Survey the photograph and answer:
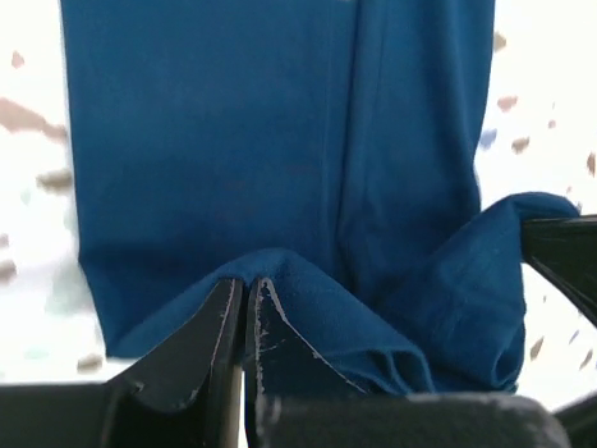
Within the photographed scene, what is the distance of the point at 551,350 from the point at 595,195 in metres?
0.121

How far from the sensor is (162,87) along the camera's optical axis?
19.7cm

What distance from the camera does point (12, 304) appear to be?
190 mm

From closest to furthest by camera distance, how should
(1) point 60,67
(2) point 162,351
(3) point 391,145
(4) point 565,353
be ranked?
(2) point 162,351
(1) point 60,67
(3) point 391,145
(4) point 565,353

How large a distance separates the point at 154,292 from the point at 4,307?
57 millimetres

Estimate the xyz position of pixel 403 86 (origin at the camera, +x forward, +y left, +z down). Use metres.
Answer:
(0.254, -0.053, -0.070)

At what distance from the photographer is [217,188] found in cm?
21.8

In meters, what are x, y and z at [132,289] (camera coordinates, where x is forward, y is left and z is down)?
(0.204, 0.069, 0.027)

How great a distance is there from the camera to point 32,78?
0.575 feet

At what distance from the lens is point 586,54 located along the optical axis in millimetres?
333

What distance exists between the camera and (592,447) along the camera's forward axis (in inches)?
16.79

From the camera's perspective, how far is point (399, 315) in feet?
0.710

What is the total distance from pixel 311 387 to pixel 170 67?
0.520ft

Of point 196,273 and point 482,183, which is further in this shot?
point 482,183

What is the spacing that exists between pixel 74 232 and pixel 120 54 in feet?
0.238

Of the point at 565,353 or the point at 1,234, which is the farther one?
the point at 565,353

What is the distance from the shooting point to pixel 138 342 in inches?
7.32

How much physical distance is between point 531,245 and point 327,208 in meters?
0.091

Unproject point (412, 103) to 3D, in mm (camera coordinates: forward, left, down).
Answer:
(259, -59, -63)

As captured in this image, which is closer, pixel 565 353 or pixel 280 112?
pixel 280 112

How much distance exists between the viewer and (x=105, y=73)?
7.30 inches

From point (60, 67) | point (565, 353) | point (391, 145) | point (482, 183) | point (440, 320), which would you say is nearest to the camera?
point (60, 67)

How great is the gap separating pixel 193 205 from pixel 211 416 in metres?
0.159
